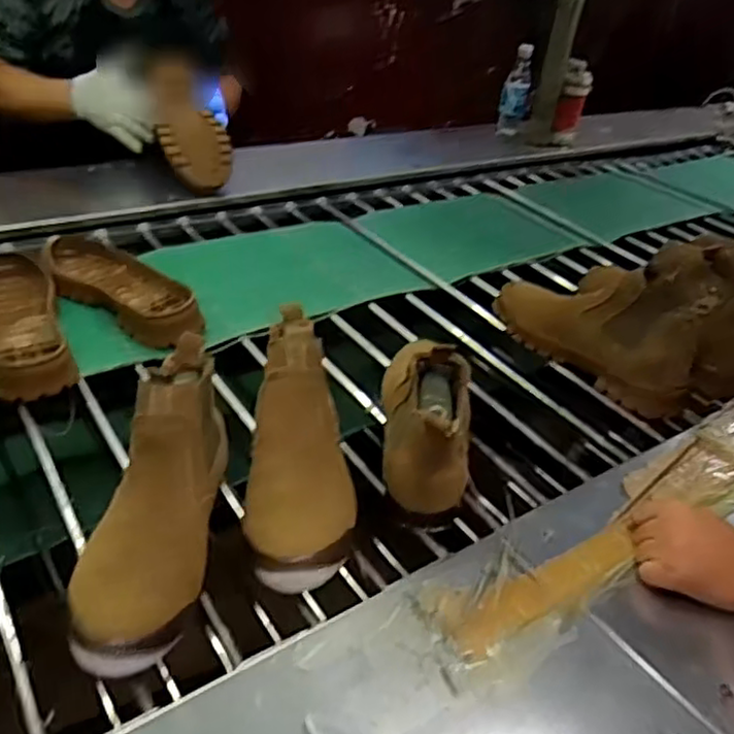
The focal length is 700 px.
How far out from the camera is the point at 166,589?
0.53 meters

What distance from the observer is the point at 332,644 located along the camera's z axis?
1.716 ft

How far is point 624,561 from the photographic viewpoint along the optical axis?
624mm

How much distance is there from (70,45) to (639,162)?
140.4cm

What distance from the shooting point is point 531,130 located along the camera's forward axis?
5.579 ft

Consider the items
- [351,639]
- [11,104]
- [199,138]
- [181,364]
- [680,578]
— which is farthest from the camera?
[11,104]

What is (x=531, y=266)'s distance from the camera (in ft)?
3.96

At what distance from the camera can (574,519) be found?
26.05 inches

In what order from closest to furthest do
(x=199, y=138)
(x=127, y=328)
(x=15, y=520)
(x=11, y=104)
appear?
(x=127, y=328) < (x=15, y=520) < (x=199, y=138) < (x=11, y=104)

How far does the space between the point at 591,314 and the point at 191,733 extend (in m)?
0.65

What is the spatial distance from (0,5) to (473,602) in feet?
4.43

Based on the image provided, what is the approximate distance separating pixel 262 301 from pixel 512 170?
0.85m

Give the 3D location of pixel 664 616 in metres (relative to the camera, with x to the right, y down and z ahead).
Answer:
(0.260, 0.218, 0.611)

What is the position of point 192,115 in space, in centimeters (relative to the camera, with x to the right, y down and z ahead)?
(-30.4, -43.7, 121.9)

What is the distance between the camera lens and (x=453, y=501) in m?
0.66

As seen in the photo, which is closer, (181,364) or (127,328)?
(181,364)

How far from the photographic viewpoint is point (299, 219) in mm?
1287

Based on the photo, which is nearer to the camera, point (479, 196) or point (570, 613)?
point (570, 613)

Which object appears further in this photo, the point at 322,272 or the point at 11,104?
the point at 11,104

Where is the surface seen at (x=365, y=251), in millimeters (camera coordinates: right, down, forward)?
(-3, -196, 1182)

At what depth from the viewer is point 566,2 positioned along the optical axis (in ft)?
5.01

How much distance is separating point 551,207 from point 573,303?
2.089 feet

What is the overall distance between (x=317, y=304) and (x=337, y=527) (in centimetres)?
49.7
